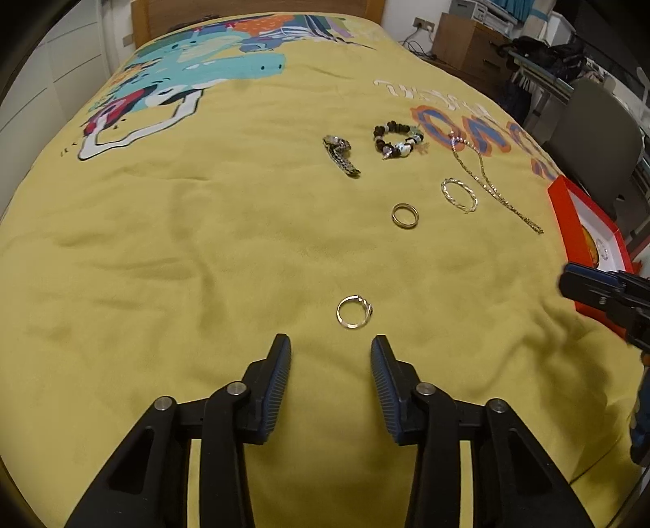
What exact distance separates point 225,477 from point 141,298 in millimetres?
141

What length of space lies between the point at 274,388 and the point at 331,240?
10.6 centimetres

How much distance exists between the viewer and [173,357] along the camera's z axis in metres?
0.119

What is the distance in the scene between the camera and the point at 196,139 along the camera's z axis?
0.206 meters

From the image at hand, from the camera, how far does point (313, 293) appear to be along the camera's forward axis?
145 mm

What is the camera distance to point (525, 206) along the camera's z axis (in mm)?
220

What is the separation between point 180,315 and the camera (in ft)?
0.423

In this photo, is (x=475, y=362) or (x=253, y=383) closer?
(x=253, y=383)

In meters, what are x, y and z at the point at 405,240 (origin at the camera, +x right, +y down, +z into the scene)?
(0.052, -0.025, 0.168)

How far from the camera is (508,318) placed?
0.480 feet

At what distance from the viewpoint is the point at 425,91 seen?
360mm

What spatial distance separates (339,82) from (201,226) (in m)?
0.330

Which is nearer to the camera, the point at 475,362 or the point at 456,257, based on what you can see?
the point at 475,362

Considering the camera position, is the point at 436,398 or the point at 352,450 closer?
the point at 436,398

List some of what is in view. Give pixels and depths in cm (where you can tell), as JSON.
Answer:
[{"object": "twisted silver bangle", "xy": [459, 195]}, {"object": "long chain", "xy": [484, 179]}, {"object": "beaded bracelet", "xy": [398, 140]}, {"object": "small gold ring", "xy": [354, 312]}, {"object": "yellow bedspread", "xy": [183, 252], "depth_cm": 14.6}, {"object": "plain gold band", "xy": [405, 215]}]

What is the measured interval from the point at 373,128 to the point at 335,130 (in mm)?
45

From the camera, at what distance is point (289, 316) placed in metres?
0.138

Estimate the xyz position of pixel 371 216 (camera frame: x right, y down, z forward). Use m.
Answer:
(0.030, -0.043, 0.175)
